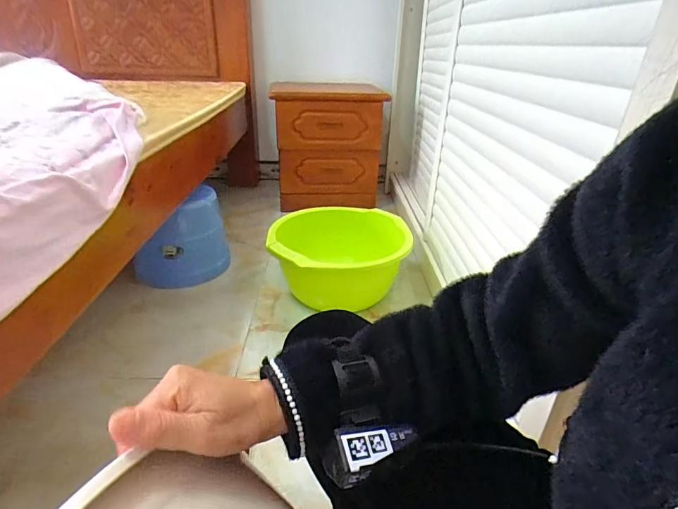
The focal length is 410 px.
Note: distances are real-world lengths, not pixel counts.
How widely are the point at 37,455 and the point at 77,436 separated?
70 mm

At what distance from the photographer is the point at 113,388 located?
90.5 cm

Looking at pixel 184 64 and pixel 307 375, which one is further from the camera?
pixel 184 64

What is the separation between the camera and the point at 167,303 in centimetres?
117.3

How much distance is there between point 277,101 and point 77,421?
1312 millimetres

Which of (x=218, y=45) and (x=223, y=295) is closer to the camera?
(x=223, y=295)

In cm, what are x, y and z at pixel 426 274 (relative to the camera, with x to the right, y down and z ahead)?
(29.7, 6.9, 138.7)

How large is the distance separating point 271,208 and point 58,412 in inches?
49.74

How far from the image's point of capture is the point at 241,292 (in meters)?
1.244

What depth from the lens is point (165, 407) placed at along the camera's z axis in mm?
256

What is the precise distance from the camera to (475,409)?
1.034ft

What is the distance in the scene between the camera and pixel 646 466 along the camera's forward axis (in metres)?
0.175

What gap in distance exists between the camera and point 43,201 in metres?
0.520

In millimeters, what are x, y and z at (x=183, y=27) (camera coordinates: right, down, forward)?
(-760, -1109, 1986)

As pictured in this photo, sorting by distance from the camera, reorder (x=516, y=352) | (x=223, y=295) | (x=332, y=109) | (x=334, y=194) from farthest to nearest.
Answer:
(x=334, y=194)
(x=332, y=109)
(x=223, y=295)
(x=516, y=352)

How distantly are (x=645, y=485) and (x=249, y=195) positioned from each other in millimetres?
2157

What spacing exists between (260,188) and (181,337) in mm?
1422

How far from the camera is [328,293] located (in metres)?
1.098

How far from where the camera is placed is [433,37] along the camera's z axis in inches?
63.71

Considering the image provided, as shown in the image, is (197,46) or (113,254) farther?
(197,46)

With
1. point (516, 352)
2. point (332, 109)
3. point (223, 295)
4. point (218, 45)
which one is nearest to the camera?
point (516, 352)

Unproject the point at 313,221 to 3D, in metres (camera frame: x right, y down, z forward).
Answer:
(-0.081, -0.105, 1.306)

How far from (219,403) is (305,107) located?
1541mm
